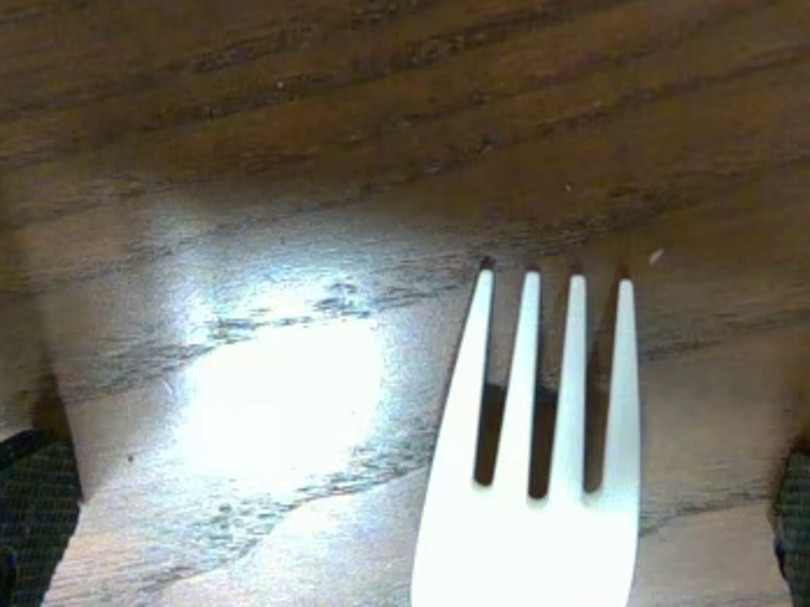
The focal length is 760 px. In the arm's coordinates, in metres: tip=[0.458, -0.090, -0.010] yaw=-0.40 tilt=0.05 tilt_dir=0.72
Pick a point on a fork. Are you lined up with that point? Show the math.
Fork: pixel (522, 580)
Where the gripper would land: (417, 496)
Offset right in the picture: about 0.013 m
Offset up in the picture: about -0.014 m
Picture right, in the arm's axes = (cos(yaw), sin(yaw)) = (cos(-0.40), sin(-0.40)) = (0.921, -0.389)
Picture up, in the arm's axes = (-sin(yaw), cos(yaw)) = (0.389, 0.921)
Move = offset right * picture right + offset up * picture up = 0.013 * (0.921, -0.389) + (-0.014) * (0.389, 0.921) = (0.007, -0.018) m
New position = tip + move = (0.458, -0.090) + (0.007, -0.018) = (0.465, -0.108) m
Distance to move = sqrt(0.007^2 + (-0.018)^2) = 0.019 m
Lined up (within 0.02 m)? 0.019 < 0.02, so yes
